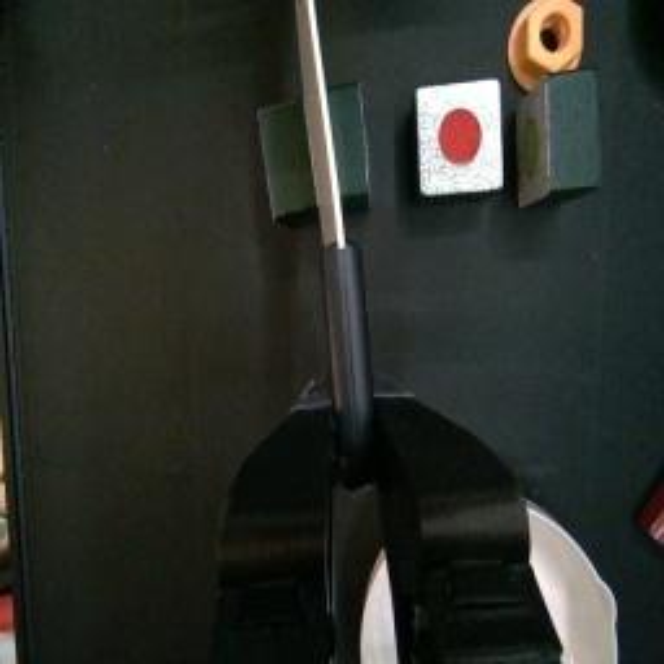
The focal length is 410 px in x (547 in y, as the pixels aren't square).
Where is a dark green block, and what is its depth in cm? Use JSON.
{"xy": [558, 156], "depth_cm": 15.8}
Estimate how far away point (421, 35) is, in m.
0.19
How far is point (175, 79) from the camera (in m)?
0.20
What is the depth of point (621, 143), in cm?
18.8
